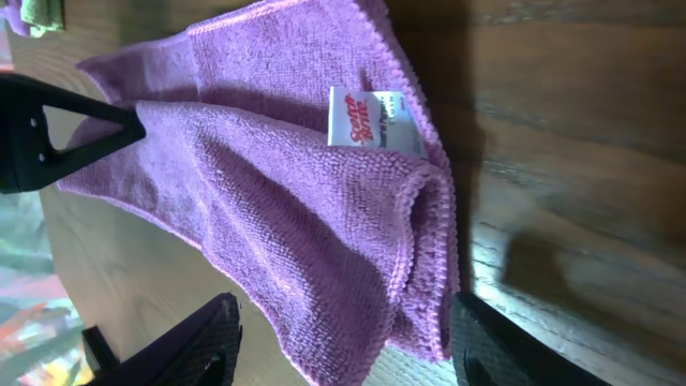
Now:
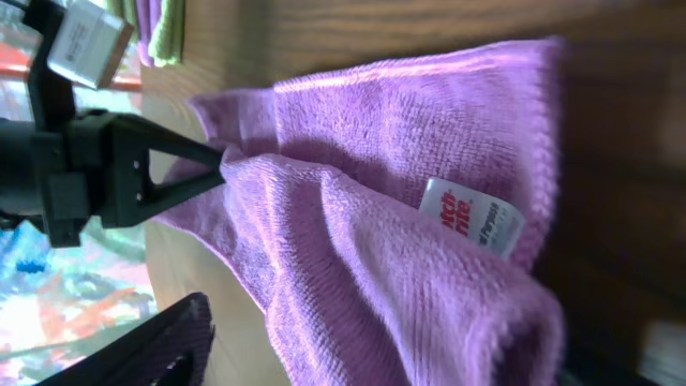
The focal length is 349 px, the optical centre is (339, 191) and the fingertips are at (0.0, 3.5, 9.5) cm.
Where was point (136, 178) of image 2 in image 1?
[36, 141]
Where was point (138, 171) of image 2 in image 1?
[37, 132]
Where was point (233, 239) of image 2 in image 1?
[153, 194]
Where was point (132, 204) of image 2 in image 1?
[34, 165]
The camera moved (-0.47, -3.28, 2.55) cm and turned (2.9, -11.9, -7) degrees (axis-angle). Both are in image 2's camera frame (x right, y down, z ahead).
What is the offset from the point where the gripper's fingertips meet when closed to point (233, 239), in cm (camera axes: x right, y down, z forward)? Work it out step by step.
In image 1: (153, 194)
Lens distortion: small
Corrected for the turn = (153, 194) rotated by (-2.9, 11.9, 7) degrees = (238, 194)
Disparity in y = 194 - 239 = -45 px
Pixels from centre = 194 - 191 = 3 px
Depth = (focal length * move down - pixels from centre * move ahead) / disparity = (349 * (-3.28) - 3 * 2.55) / (-45) = (-1144.72 - 7.65) / (-45) = -1152.37 / (-45) = 25.6 cm
Right of the camera = (x - centre x) * depth / focal length = (233 - 339) * 25.6 / 349 = -7.8 cm
Down from the camera = (y - centre y) * depth / focal length = (239 - 191) * 25.6 / 349 = 3.5 cm
Offset = (right, down, depth) - fingertips = (-7.8, 3.5, 25.6) - (0.0, 3.5, 9.5) = (-7.8, 0.0, 16.1) cm
Between the fingers? no
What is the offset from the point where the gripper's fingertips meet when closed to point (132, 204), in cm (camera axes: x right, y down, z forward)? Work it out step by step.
In image 1: (34, 165)
Lens distortion: small
Corrected for the turn = (34, 165) rotated by (-2.9, 11.9, 7) degrees = (148, 157)
Disparity in y = 157 - 204 = -47 px
Pixels from centre = 157 - 191 = -34 px
Depth = (focal length * move down - pixels from centre * move ahead) / disparity = (349 * (-3.28) - (-34) * 2.55) / (-47) = (-1144.72 - (-86.7)) / (-47) = -1058.02 / (-47) = 22.5 cm
Right of the camera ≈ -13.5 cm
Down from the camera ≈ 0.8 cm
Offset = (right, down, depth) - fingertips = (-13.5, 0.8, 22.5) - (0.0, 3.5, 9.5) = (-13.5, -2.7, 13.0) cm
Between the fingers? no
